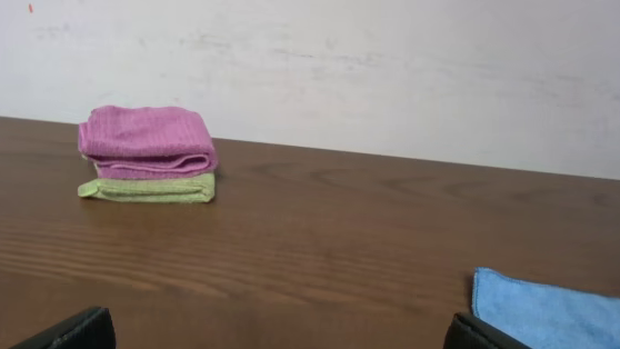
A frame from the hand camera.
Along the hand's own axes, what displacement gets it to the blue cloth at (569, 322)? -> 27.3 cm right, then 17.7 cm down, then 17.9 cm forward
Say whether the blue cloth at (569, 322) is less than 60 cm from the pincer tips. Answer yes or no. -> yes
